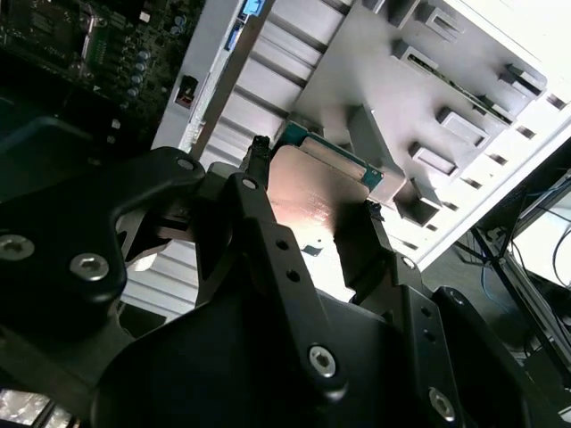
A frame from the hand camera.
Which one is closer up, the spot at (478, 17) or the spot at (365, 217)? The spot at (365, 217)
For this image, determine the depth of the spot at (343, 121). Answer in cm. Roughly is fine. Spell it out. Thirty-nine centimetres
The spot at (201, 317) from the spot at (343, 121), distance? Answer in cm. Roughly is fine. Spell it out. Thirty-six centimetres
